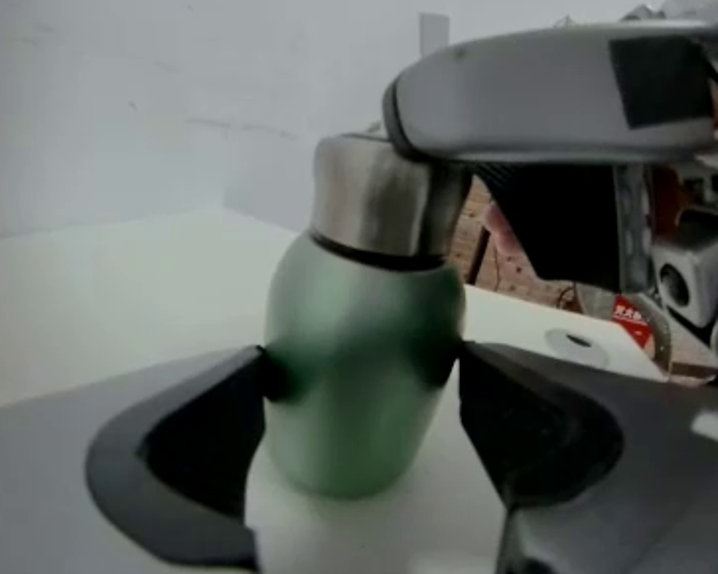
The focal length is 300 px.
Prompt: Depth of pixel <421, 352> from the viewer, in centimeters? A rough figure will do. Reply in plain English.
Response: Pixel <421, 352> lies at roughly 11 centimeters from the camera.

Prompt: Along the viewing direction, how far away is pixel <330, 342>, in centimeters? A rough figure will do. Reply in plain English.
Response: Pixel <330, 342> has a depth from the camera of 10 centimeters.

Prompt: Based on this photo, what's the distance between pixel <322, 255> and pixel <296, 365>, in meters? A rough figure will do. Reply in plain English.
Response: Going straight from pixel <322, 255> to pixel <296, 365> covers 0.04 meters.

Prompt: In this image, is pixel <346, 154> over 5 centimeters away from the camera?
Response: yes

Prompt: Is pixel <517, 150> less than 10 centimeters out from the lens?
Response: yes

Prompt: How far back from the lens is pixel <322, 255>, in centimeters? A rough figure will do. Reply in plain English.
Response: Pixel <322, 255> is at a depth of 10 centimeters.

